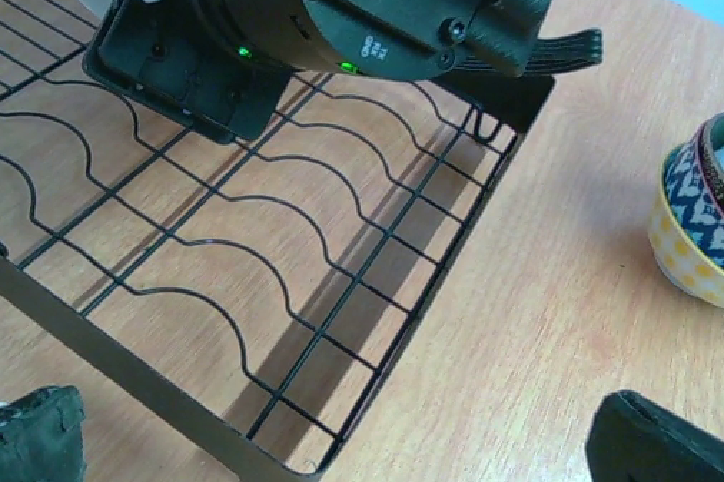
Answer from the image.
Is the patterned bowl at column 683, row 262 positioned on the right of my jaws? yes
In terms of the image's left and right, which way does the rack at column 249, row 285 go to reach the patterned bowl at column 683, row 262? right
